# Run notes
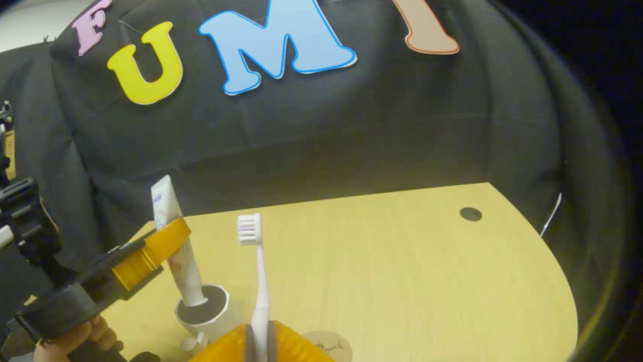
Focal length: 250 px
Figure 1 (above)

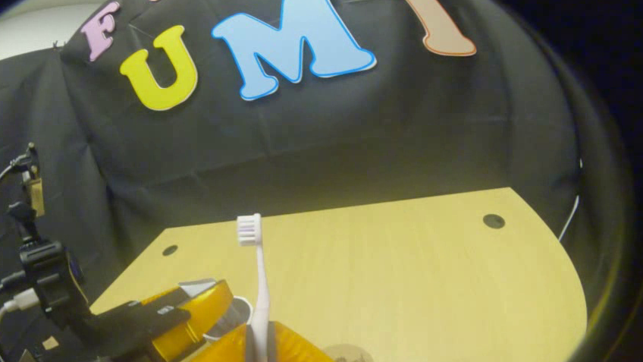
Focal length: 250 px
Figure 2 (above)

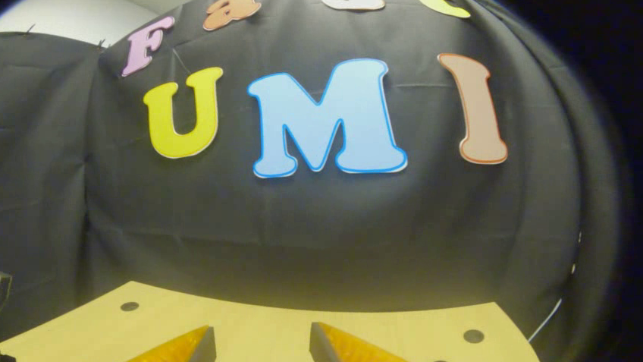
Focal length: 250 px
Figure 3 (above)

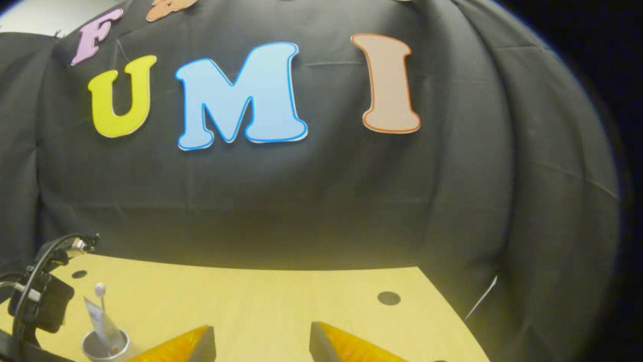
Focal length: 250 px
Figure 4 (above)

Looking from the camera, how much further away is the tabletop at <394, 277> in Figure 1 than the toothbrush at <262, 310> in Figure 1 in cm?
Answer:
20.6 cm
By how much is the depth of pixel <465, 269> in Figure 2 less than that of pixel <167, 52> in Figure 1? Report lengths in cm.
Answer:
22.1 cm
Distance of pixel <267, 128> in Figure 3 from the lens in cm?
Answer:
58.4 cm
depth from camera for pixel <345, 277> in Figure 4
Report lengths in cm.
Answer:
55.8 cm
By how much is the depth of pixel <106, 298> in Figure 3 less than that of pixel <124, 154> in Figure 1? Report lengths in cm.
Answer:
28.5 cm
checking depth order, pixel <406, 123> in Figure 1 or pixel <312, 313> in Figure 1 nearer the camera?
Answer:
pixel <312, 313> in Figure 1
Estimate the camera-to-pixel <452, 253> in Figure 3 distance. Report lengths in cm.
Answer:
47.7 cm
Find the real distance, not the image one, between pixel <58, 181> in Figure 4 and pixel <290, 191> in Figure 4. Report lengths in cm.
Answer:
93.1 cm
